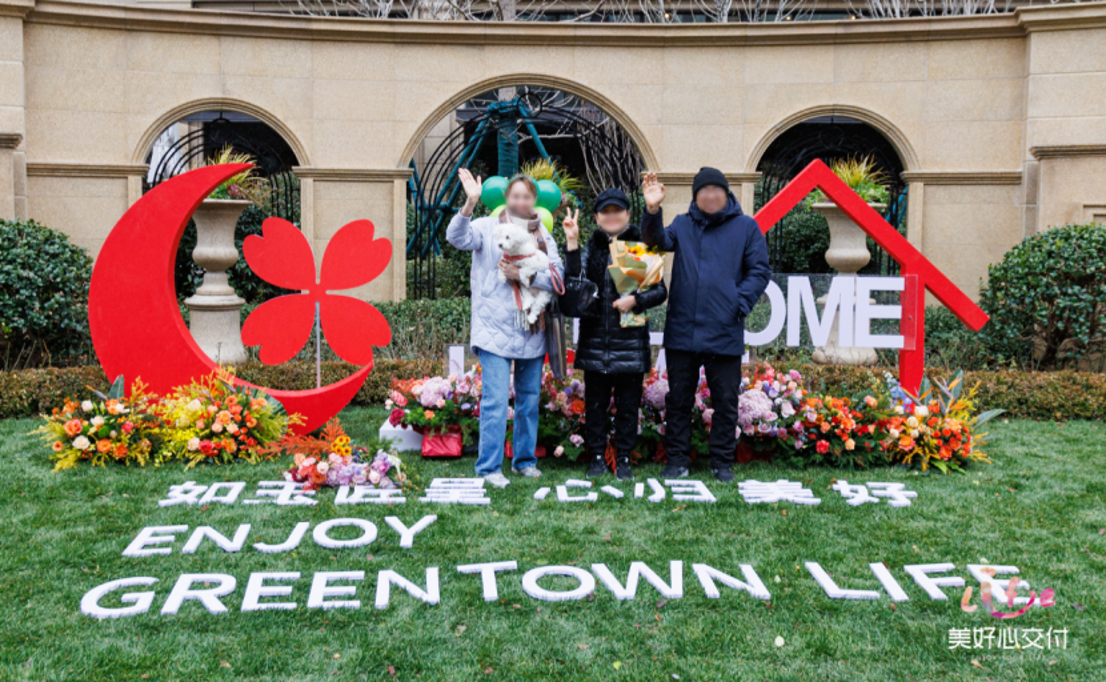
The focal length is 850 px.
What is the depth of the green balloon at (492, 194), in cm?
716.8
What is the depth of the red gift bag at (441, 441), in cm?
565.6
